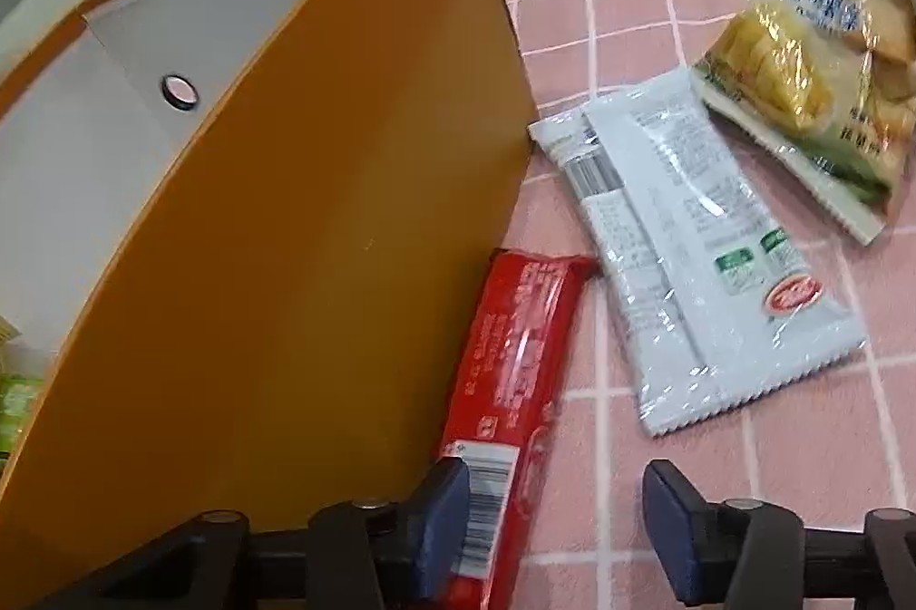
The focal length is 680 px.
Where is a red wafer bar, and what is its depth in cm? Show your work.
Position in the image: (518, 346)
Edge pixels: (441, 442), (544, 464)
Apparent size = √((544 − 441)² + (464 − 442)²) = 105 px
Real size ≈ 2.7 cm
Distance from the camera = focal length × real size / apparent size = 680 × 2.7 / 105 = 17.5 cm
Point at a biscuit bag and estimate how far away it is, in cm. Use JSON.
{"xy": [825, 68], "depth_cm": 18.9}
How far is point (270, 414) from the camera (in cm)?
12.0
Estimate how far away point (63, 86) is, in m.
0.242
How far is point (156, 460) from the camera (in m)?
0.092
